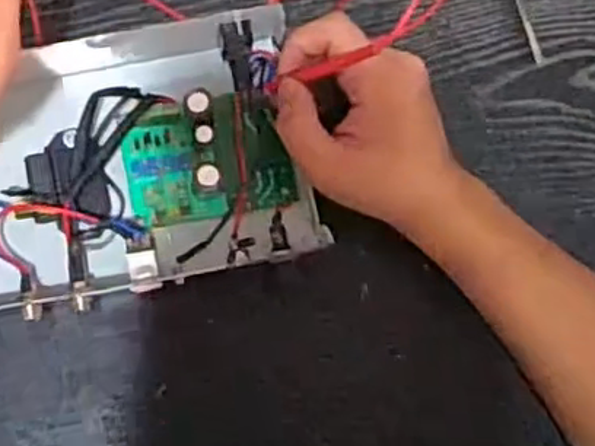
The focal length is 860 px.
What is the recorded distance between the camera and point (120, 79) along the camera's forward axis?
0.540m

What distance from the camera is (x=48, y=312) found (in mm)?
520

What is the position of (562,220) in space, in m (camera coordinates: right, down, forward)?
(0.159, -0.002, 0.570)

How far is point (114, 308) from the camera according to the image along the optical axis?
52.2 cm

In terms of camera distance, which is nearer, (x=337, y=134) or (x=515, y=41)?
(x=337, y=134)

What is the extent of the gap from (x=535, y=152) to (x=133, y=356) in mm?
282

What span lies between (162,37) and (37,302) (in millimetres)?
188

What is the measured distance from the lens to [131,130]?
0.513 metres

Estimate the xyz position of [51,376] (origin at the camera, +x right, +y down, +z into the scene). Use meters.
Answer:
(-0.152, 0.096, 0.518)

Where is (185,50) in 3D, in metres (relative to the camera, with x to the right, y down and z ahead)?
(-0.072, -0.112, 0.548)

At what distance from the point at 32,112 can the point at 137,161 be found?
7.7cm

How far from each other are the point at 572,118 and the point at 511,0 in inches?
3.28

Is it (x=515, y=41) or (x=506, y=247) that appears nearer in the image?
(x=506, y=247)

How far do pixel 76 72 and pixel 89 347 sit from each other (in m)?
0.175

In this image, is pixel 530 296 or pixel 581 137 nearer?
pixel 530 296

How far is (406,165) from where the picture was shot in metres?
0.490

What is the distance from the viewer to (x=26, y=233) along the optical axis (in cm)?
51.7

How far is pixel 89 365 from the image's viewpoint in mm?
521

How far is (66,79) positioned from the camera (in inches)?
20.84

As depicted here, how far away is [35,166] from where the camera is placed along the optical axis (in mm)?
497

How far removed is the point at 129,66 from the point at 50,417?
227mm
